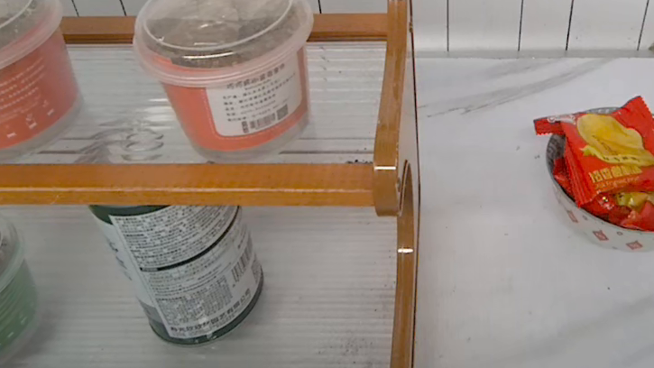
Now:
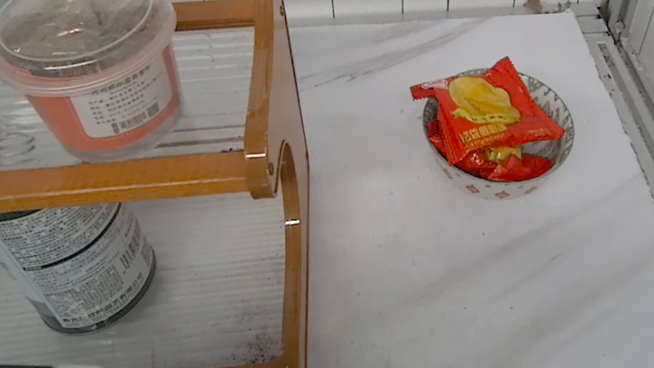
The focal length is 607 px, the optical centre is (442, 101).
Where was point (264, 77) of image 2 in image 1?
[396, 86]
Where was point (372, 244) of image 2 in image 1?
[484, 287]
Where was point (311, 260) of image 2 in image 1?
[420, 296]
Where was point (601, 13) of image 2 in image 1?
out of view
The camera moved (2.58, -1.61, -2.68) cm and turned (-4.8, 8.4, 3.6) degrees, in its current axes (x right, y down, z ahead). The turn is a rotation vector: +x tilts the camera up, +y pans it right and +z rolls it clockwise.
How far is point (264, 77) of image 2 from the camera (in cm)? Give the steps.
In image 1: (396, 86)
Lens distortion: small
With the camera's turn undone = (396, 86) rotated by (4.8, -8.4, -3.6) degrees = (302, 40)
Disparity in x = 302 - 264 = 38 px
Pixels from centre = 302 - 442 = -140 px
Depth = (focal length × move right - pixels from centre × move ahead) / disparity = (607 × 2.58 - (-140) × (-2.68)) / 38 = (1566.06 - 375.2) / 38 = 1190.86 / 38 = 31.3 cm
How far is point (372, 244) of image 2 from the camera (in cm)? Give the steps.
In image 1: (484, 287)
Lens distortion: small, but non-square pixels can throw off triangulation
Estimated depth ≈ 46.0 cm
